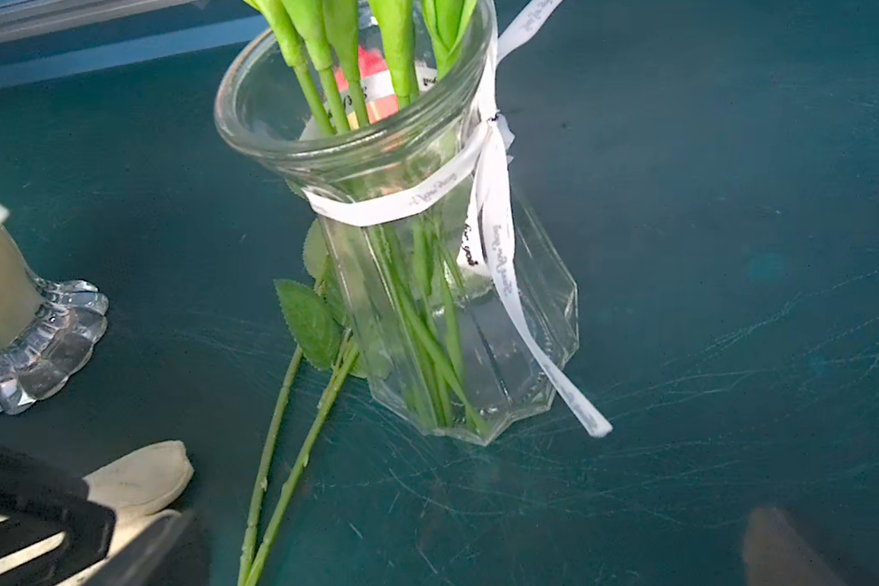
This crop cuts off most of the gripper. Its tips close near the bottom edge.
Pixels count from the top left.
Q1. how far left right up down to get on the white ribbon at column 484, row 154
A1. Right: 0.005m, then up: 0.016m

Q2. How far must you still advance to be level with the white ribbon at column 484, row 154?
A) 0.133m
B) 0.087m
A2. A

